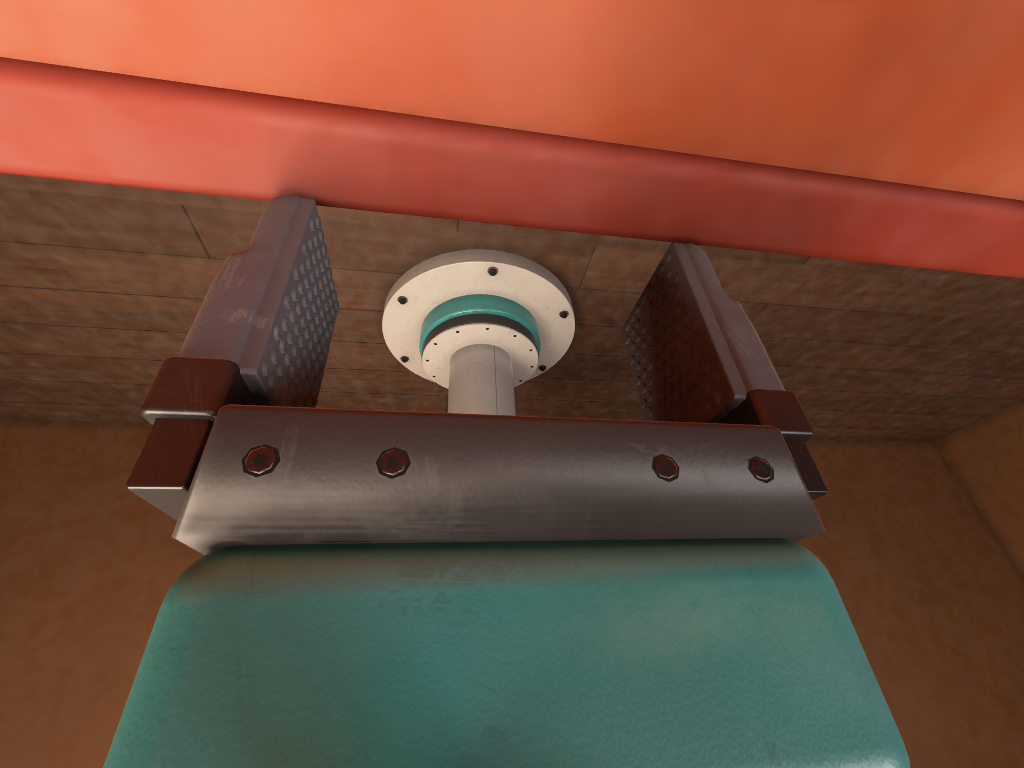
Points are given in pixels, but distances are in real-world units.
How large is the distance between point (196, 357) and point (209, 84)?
5.8 cm

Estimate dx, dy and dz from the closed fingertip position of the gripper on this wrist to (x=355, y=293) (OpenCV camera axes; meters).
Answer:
(-0.404, -0.204, 0.990)

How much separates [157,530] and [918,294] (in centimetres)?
245.1

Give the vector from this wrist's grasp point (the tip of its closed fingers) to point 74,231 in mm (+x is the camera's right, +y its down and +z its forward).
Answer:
(-940, -297, 797)

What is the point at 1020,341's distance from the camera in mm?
1467

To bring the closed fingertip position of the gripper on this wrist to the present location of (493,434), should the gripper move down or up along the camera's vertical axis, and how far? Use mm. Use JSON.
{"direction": "down", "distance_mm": 40}

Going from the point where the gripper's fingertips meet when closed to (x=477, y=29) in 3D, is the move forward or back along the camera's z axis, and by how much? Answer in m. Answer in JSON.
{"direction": "back", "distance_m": 0.045}

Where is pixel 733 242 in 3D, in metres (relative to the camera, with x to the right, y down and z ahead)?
(0.063, -0.041, 0.123)

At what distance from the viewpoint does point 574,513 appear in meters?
0.06

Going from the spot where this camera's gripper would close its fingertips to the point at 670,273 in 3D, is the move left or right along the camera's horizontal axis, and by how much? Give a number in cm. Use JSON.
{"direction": "right", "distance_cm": 4.9}

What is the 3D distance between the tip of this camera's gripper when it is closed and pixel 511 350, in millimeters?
1001

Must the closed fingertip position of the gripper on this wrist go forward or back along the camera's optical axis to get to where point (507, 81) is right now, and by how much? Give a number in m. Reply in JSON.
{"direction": "back", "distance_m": 0.038}

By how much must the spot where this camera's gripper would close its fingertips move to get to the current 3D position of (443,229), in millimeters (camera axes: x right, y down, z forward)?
(-151, -319, 845)

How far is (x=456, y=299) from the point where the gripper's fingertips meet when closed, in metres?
0.98

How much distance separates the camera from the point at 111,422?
1.56m

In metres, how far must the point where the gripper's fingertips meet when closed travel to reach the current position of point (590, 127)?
0.05

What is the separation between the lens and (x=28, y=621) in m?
1.22

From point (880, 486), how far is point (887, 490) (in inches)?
1.25

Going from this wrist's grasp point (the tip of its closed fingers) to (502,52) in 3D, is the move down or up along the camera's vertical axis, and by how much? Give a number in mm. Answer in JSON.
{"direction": "up", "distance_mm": 34}

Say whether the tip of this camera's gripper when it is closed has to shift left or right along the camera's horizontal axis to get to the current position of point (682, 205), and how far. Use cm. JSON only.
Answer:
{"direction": "right", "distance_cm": 4.9}
